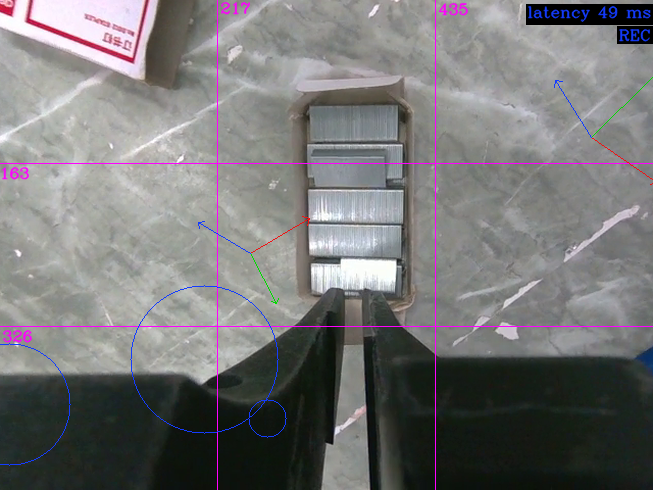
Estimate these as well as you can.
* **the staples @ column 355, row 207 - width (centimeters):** 1.2
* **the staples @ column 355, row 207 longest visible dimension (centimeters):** 3.4
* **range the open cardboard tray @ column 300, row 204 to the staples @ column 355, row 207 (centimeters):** 2.4
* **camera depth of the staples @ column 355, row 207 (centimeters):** 15.8
